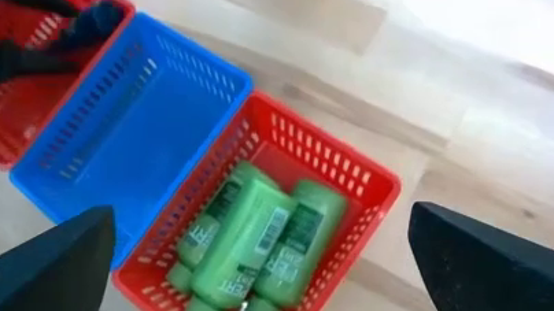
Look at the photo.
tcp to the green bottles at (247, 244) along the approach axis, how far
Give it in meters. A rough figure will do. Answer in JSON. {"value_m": 0.14}
